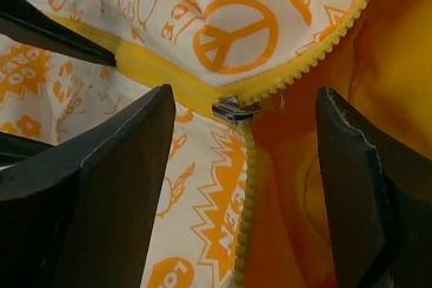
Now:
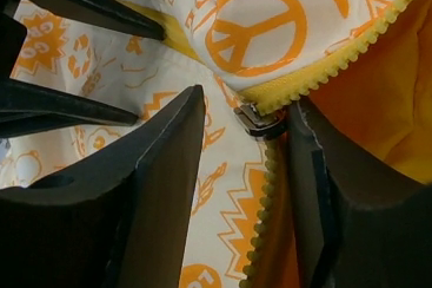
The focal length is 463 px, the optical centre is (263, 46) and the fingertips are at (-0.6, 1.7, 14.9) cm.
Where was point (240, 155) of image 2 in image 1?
[212, 152]
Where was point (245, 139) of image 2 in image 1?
[215, 139]
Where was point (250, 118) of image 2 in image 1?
[231, 109]
